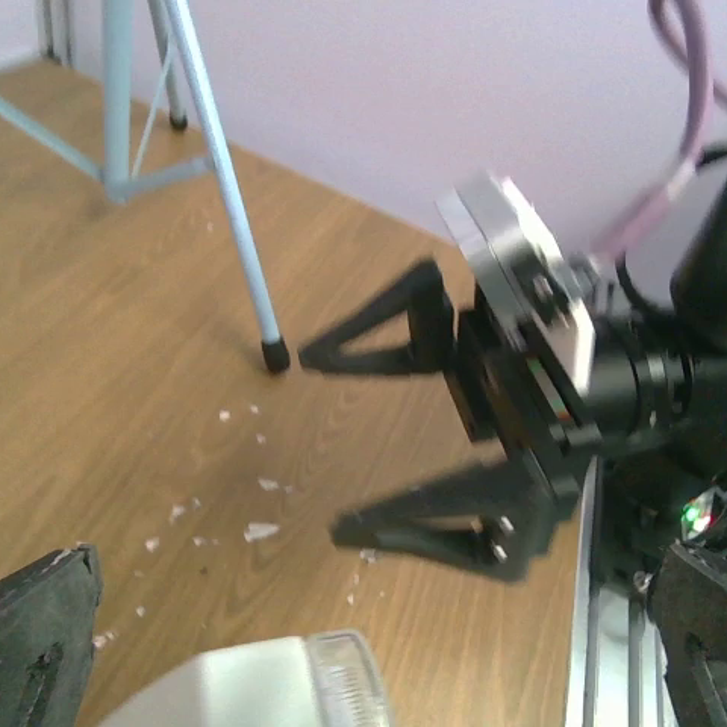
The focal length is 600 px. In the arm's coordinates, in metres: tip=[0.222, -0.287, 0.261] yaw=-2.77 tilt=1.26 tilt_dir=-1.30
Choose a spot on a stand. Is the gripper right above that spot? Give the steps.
Stand: pixel (174, 29)
Where the gripper would land: (305, 691)
Error right in the picture ≈ -0.111 m
Error up in the picture ≈ 0.362 m
Picture right, in the arm's axes = (cos(yaw), sin(yaw)) = (cos(-2.77), sin(-2.77)) = (-0.932, -0.363)
Picture up, in the arm's axes = (-sin(yaw), cos(yaw)) = (0.363, -0.932)
Move = error right × picture right + error up × picture up = -0.111 × (-0.932, -0.363) + 0.362 × (0.363, -0.932) = (0.235, -0.297) m
Goal = tip + move = (0.222, -0.287) + (0.235, -0.297) = (0.457, -0.584) m
Distance to move = √(0.235² + (-0.297)²) = 0.379 m
Lined up (within 0.02 m)? 0.379 ≥ 0.02, so no
